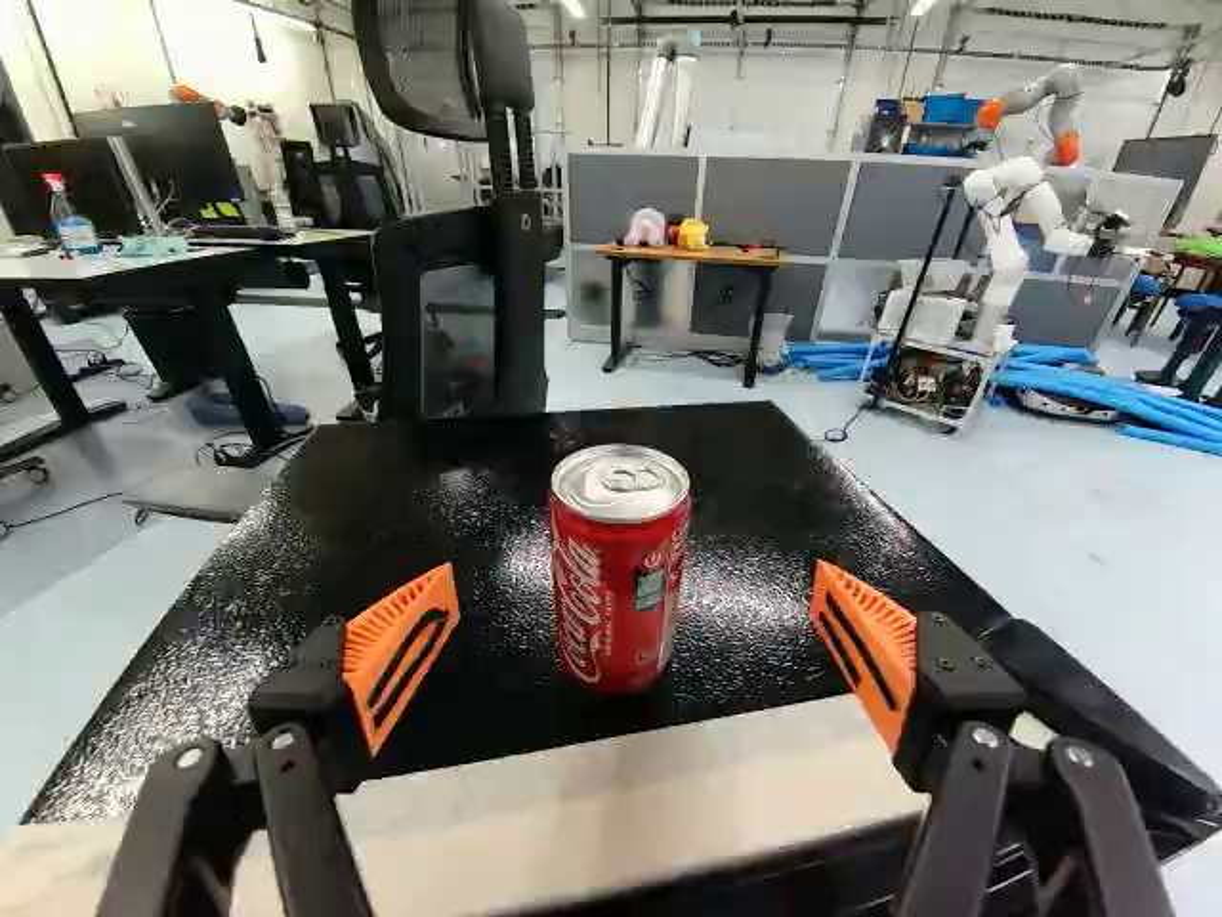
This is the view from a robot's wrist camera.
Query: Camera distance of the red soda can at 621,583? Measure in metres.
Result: ~0.176 m
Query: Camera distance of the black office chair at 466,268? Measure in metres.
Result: ~0.570 m
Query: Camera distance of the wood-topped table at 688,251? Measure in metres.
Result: ~2.538 m
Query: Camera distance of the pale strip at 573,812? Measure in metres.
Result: ~0.173 m
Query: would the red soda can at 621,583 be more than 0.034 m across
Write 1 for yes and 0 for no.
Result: 1
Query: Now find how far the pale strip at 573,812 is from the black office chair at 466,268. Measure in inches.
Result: ~23.0 in
